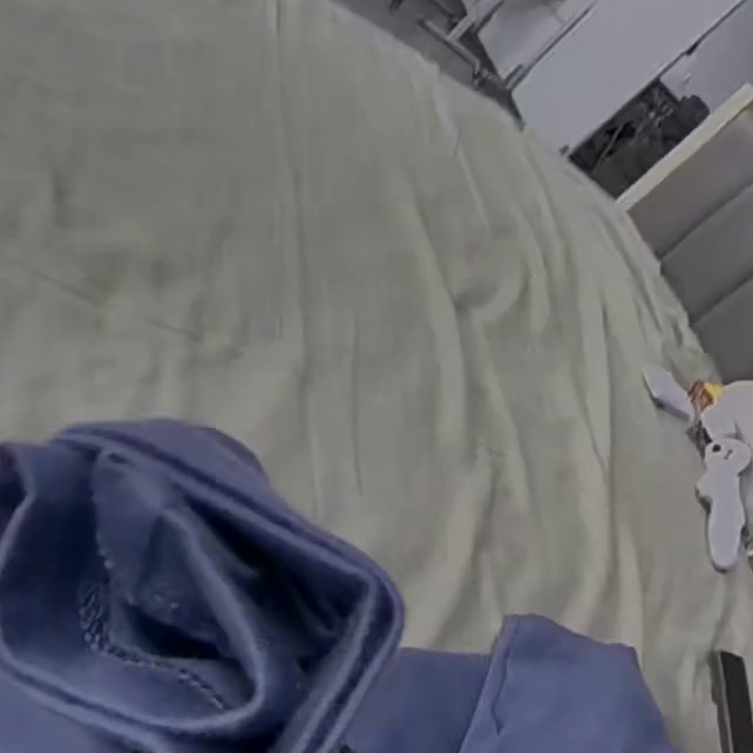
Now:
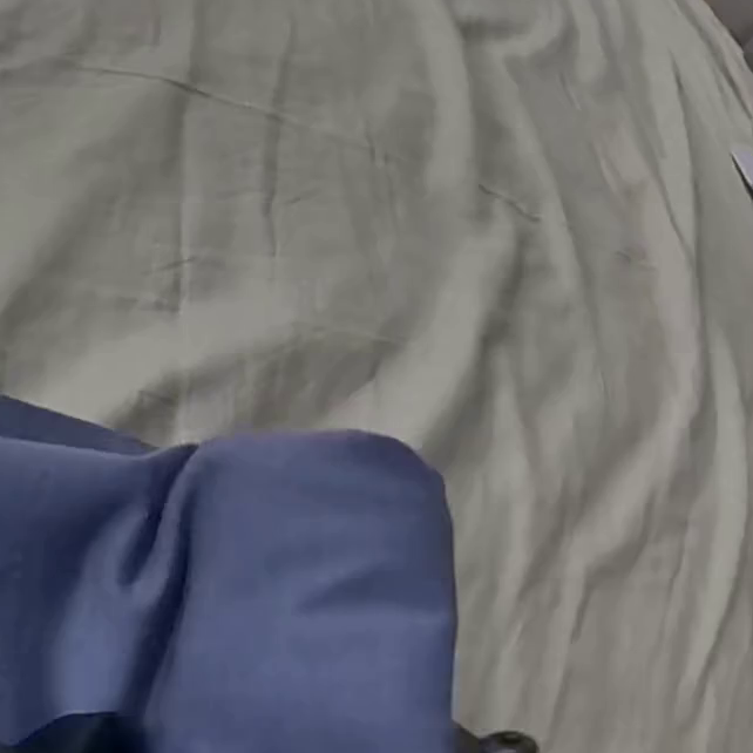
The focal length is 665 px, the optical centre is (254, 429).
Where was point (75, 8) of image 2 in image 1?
[232, 304]
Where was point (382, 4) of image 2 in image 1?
[406, 289]
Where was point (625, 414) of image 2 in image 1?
[558, 589]
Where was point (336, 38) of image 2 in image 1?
[381, 325]
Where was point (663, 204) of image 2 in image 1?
[587, 430]
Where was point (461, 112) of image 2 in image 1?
[457, 378]
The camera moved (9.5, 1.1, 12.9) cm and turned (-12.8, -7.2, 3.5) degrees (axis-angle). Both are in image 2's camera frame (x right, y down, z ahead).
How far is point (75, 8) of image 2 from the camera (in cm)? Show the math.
Same point in image 1: (232, 304)
Lens distortion: too large to triangulate
Estimated depth ≈ 21.9 cm
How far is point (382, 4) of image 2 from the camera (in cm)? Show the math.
Same point in image 1: (406, 289)
Lens distortion: too large to triangulate
Estimated depth ≈ 31.0 cm
